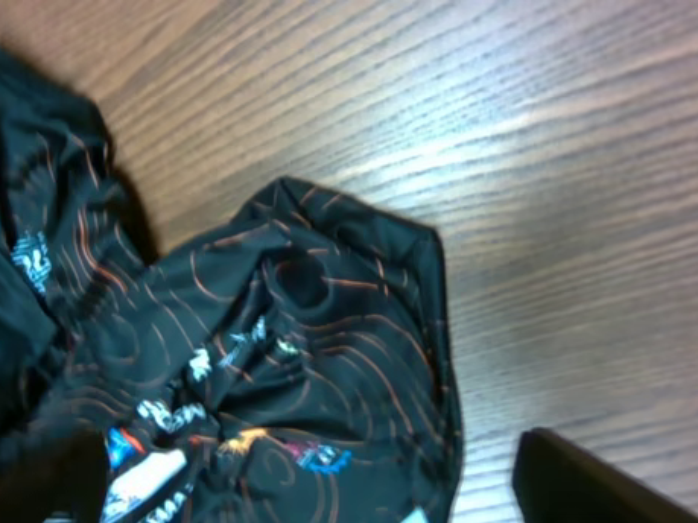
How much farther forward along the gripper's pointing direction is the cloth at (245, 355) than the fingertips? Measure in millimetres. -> About 173 mm, forward only.
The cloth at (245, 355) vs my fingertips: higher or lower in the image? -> The cloth at (245, 355) is higher in the image.
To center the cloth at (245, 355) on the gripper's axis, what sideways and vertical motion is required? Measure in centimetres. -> The gripper should go 3.9 cm to the left and 9.4 cm down.
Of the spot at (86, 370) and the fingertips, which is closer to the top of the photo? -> The spot at (86, 370) is closer to the top edge than the fingertips.
